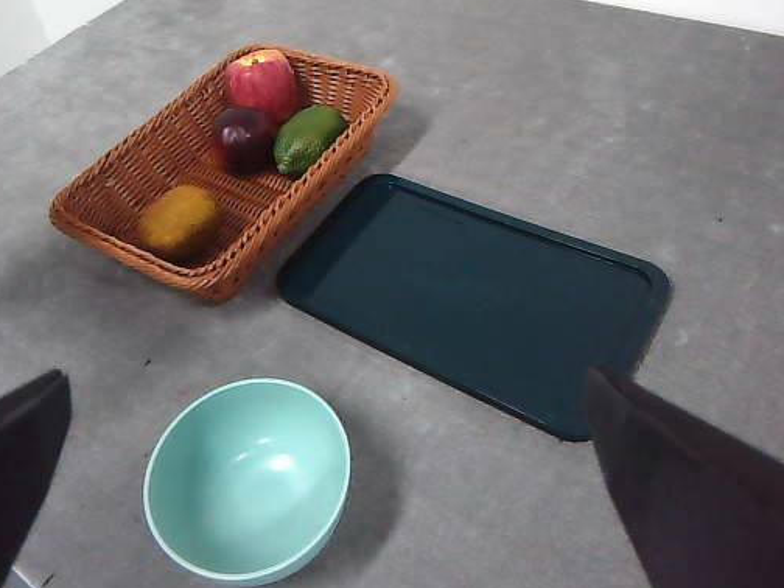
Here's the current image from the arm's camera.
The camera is 43.3 centimeters above the table.
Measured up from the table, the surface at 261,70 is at 7.9 centimeters.
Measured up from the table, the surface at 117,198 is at 3.0 centimeters.
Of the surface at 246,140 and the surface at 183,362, the surface at 183,362 is lower.
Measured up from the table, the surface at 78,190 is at 5.7 centimeters.
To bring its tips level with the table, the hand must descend 32.5 centimeters.
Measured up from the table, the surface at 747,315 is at 0.0 centimeters.
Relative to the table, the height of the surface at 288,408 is 3.7 centimeters.
